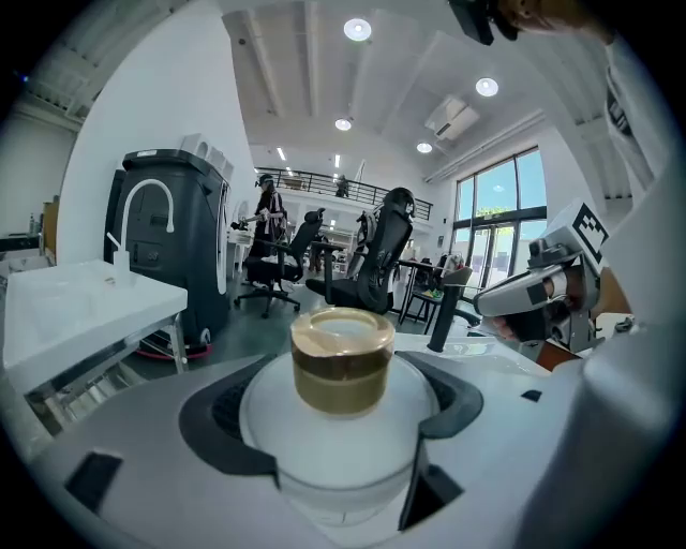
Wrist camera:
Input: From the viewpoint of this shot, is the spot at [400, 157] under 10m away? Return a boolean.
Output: True
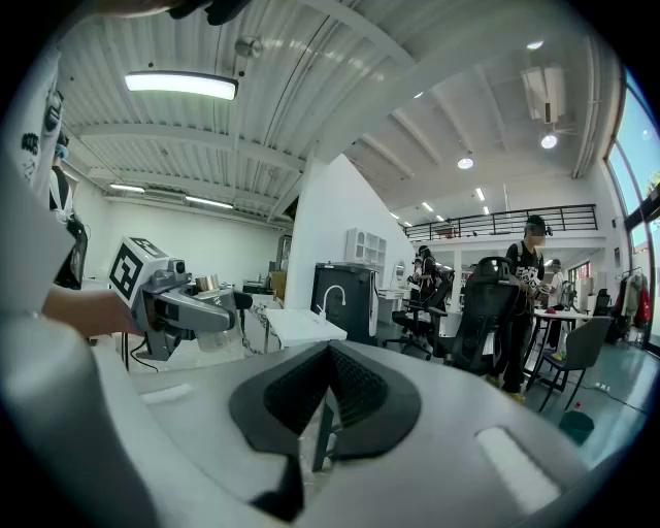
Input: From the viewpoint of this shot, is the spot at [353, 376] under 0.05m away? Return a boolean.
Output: False
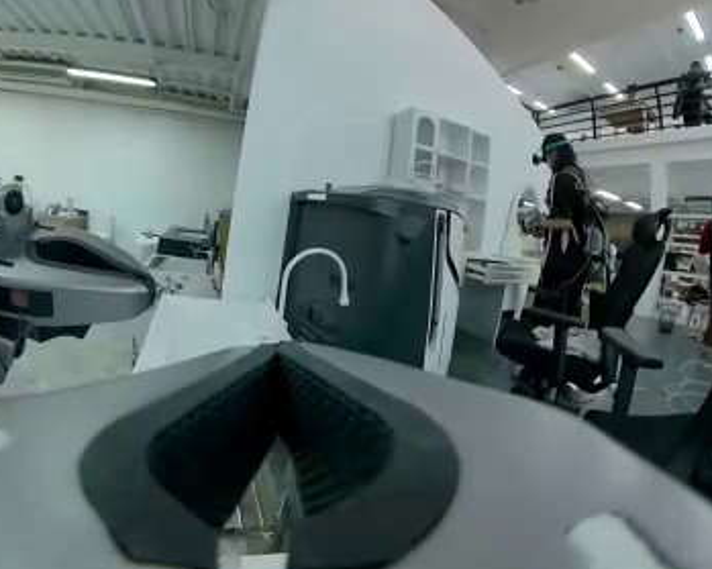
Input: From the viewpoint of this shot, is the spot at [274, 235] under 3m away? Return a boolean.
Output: True
